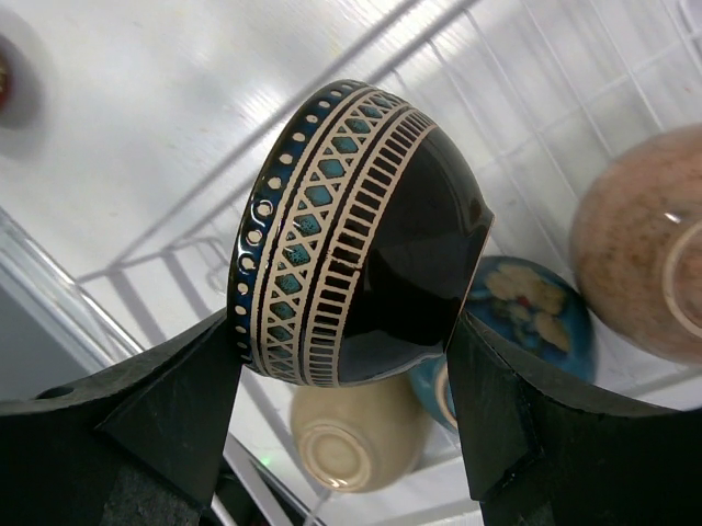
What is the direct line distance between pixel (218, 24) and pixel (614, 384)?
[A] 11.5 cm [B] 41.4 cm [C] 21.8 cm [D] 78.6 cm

[B]

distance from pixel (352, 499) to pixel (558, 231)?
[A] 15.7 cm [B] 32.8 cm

[B]

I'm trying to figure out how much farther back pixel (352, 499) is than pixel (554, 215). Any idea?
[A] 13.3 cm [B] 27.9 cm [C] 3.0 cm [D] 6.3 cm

[A]

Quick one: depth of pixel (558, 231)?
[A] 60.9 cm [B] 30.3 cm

[B]

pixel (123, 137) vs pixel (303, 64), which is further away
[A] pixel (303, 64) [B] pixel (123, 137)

[B]

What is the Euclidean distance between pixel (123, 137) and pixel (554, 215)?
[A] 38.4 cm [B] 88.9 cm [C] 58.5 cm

[A]

